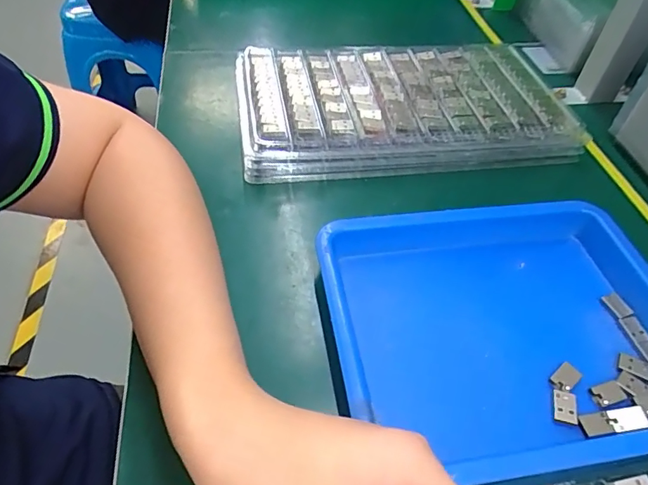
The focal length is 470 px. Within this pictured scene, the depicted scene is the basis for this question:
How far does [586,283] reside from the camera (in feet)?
1.067

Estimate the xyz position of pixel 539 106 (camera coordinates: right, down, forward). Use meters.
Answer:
(0.199, -0.126, 0.433)

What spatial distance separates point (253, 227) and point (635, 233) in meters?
0.313

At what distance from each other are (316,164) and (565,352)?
0.223m

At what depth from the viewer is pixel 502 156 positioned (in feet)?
1.316

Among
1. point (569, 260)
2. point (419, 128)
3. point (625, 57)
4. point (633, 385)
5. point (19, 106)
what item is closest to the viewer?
point (19, 106)

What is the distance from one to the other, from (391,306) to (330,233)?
63 millimetres

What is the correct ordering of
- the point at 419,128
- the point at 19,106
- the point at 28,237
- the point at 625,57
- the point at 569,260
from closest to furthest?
1. the point at 19,106
2. the point at 569,260
3. the point at 419,128
4. the point at 625,57
5. the point at 28,237

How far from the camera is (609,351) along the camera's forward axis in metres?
0.289

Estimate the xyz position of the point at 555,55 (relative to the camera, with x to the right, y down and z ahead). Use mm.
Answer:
(267, -217, 542)

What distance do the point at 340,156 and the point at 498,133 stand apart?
0.143 m

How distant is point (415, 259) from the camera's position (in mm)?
331

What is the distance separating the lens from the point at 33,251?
1260 mm

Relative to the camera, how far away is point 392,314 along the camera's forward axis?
30.6cm

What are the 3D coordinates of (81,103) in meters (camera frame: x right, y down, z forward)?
(-0.154, -0.088, 0.297)

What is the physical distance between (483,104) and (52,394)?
0.454m

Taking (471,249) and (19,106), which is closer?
(19,106)

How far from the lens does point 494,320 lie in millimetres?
304

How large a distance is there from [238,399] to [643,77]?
0.420 meters

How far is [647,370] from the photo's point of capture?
0.279m

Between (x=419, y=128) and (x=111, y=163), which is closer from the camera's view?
(x=111, y=163)

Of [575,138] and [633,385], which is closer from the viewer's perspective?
[633,385]

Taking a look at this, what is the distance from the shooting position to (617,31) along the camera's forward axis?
43.6 centimetres
